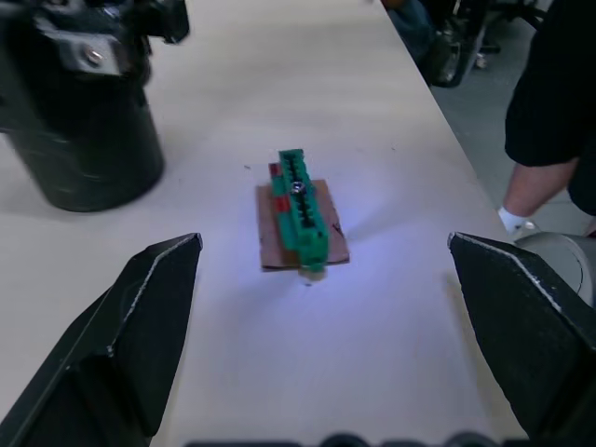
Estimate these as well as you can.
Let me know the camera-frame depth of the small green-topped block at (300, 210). ~118 millimetres
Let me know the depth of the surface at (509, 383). ~74 millimetres
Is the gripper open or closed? The gripper is open.
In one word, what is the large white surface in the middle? Table
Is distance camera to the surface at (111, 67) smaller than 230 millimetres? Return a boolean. true
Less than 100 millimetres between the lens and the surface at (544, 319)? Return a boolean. true
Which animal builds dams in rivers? The beaver
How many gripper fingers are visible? Two fingers
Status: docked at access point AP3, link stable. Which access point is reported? Access point AP3
